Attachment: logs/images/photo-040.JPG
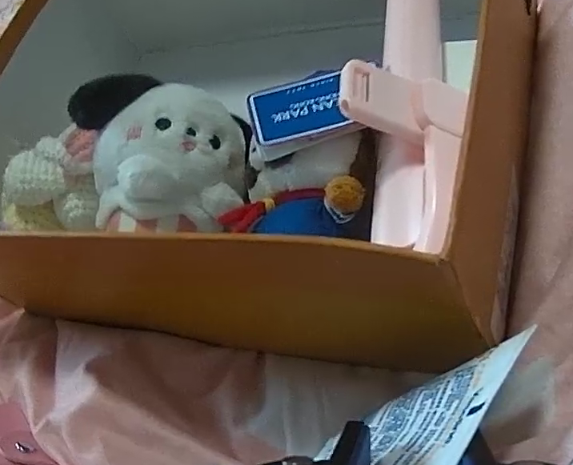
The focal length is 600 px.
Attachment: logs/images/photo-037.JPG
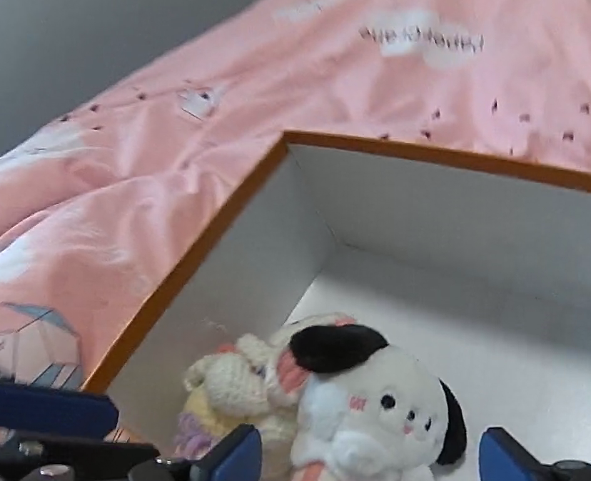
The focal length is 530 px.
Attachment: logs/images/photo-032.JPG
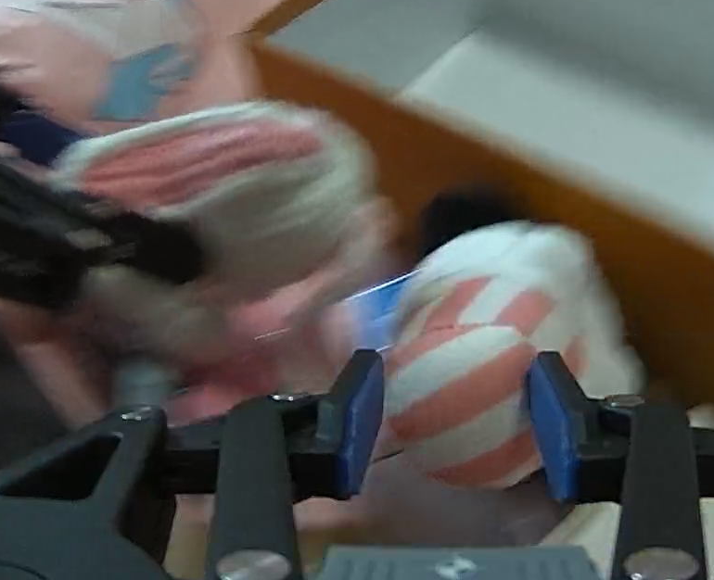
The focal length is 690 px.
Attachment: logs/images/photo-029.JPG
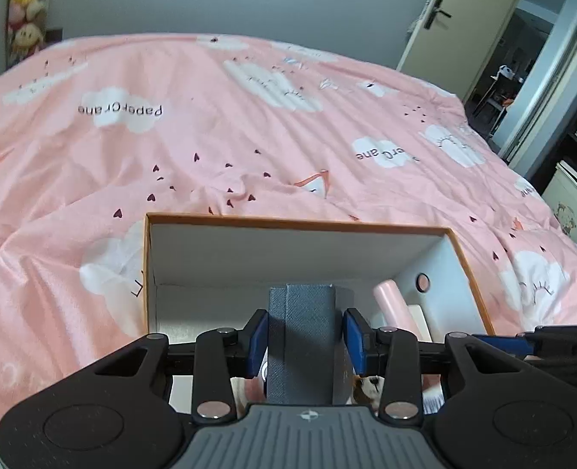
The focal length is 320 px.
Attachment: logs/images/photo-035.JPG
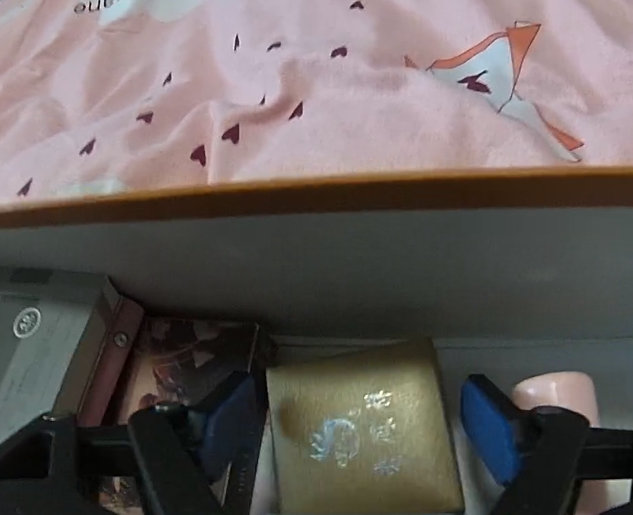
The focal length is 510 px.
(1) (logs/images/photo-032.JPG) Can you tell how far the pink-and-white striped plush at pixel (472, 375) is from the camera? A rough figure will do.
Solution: From the lens, the pink-and-white striped plush at pixel (472, 375) is about 12 centimetres away.
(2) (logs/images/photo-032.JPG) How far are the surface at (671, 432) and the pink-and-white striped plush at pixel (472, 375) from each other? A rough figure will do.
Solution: distance from the surface at (671, 432) to the pink-and-white striped plush at pixel (472, 375) is roughly 4 centimetres
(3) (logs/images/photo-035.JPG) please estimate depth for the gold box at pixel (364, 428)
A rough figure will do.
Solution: Measured from the camera, the gold box at pixel (364, 428) is 16 centimetres away.
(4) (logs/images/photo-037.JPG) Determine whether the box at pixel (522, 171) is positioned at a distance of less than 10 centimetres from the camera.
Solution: Nope
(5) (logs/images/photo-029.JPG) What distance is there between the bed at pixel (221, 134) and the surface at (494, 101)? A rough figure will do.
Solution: The Euclidean distance from the bed at pixel (221, 134) to the surface at (494, 101) measures 472 centimetres.
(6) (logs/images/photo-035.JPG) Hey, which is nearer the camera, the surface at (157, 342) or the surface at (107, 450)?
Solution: In the depth comparison of the surface at (157, 342) and the surface at (107, 450), the closer one is the surface at (107, 450).
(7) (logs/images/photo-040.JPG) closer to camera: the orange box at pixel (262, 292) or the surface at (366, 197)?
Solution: In the depth comparison of the orange box at pixel (262, 292) and the surface at (366, 197), the closer one is the orange box at pixel (262, 292).
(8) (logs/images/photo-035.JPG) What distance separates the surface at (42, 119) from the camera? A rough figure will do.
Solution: The image puts the surface at (42, 119) at a depth of 38 centimetres.
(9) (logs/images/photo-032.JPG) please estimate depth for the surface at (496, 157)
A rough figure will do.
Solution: In camera coordinates, the surface at (496, 157) has a depth of 25 centimetres.
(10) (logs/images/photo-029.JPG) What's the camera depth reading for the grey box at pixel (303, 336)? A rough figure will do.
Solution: The estimated depth of the grey box at pixel (303, 336) from the camera is 14 centimetres.
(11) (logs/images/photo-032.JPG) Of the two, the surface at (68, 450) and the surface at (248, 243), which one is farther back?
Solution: Comparing the surface at (248, 243) and the surface at (68, 450), the more distant object is the surface at (248, 243).
